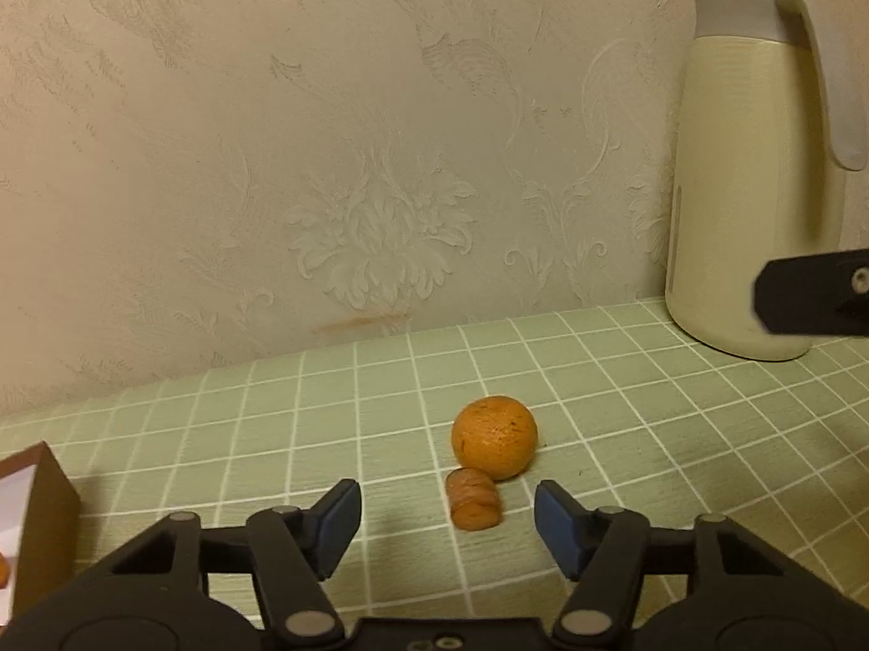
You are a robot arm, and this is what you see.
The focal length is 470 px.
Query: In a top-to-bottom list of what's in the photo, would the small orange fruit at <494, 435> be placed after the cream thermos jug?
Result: yes
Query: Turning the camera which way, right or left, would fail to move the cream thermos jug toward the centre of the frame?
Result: left
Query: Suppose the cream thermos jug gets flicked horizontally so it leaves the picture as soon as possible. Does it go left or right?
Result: right
